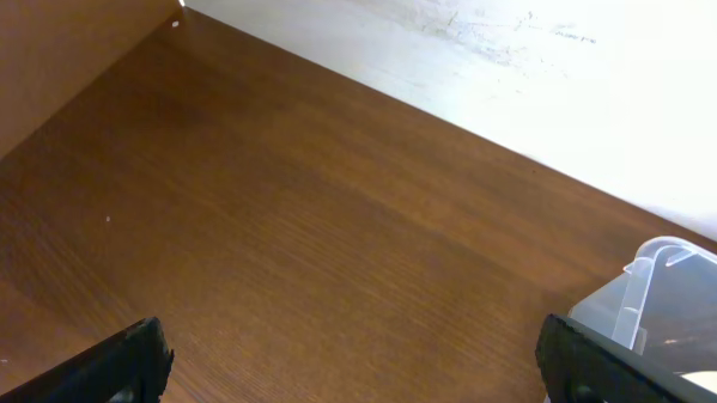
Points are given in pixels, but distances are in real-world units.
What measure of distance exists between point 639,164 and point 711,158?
57 mm

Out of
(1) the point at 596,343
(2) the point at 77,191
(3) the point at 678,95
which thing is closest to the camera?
(1) the point at 596,343

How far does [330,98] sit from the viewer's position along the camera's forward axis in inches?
20.52

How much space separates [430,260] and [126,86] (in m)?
0.464

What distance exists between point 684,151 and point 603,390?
0.412 m

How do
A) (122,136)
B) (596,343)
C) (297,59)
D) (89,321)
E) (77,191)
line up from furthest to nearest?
1. (297,59)
2. (122,136)
3. (77,191)
4. (89,321)
5. (596,343)

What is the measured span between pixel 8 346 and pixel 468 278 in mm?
460

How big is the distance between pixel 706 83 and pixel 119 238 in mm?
578

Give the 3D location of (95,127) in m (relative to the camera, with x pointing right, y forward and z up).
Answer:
(-0.338, 0.493, 0.095)

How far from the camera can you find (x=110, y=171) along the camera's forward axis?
0.463 meters

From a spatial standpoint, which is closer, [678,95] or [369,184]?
[678,95]

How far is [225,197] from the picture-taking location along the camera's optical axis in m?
0.451

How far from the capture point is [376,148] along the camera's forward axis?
0.486 meters

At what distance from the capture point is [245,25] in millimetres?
567

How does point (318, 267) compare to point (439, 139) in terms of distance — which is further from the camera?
point (439, 139)

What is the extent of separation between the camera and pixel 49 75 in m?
0.476

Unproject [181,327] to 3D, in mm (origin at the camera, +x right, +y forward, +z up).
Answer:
(-176, 384, -125)

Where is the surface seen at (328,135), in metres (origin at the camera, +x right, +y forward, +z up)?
(-0.038, 0.493, 0.084)

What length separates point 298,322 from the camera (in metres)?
0.389

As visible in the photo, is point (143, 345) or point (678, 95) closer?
point (143, 345)

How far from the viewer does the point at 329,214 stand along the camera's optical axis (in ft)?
1.456

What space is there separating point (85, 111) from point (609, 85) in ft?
2.002

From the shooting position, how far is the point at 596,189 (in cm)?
46.6
